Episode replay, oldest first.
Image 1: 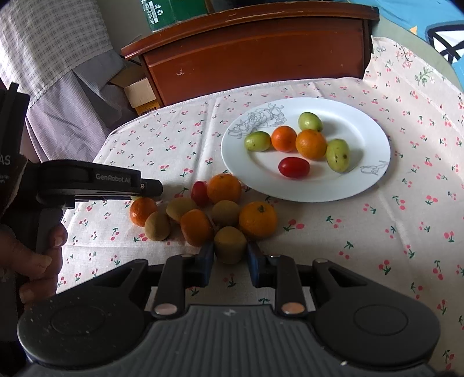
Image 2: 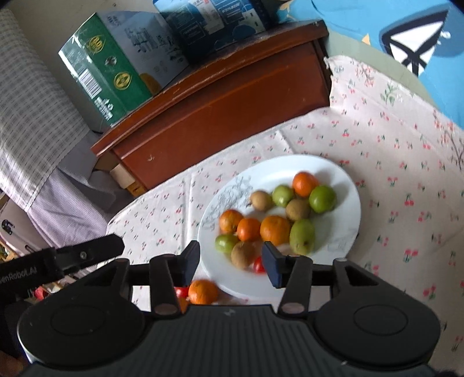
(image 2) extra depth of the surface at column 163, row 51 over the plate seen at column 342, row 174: 16 cm.
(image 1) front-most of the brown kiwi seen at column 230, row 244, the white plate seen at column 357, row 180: The brown kiwi.
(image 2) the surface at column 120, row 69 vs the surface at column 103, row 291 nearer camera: The surface at column 103, row 291.
